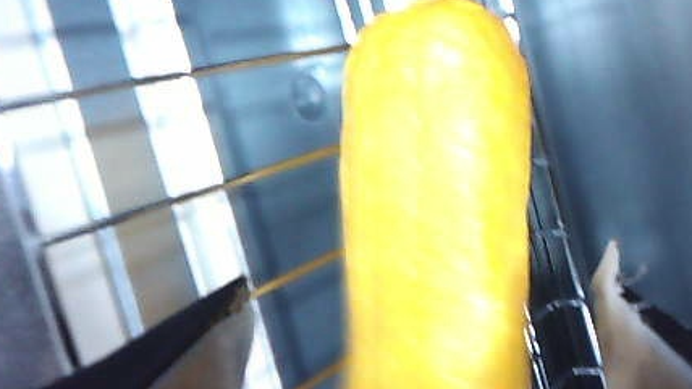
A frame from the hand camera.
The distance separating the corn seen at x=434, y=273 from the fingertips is 1.9cm.
